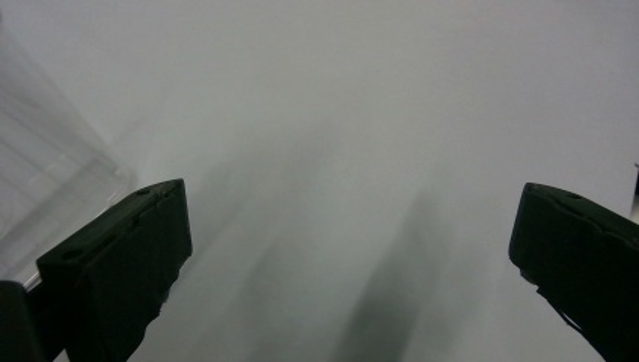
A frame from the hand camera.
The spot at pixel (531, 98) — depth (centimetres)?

Around 18.1 cm.

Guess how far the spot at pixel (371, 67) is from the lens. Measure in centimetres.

17.9 cm from the camera.

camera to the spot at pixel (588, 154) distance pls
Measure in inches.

Estimated at 6.6 in.

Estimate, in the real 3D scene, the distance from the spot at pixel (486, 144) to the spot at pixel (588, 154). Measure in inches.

I'd say 2.2 in.

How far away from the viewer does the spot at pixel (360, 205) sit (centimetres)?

The camera is 14.3 cm from the spot at pixel (360, 205).

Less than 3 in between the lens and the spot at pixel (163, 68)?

No.

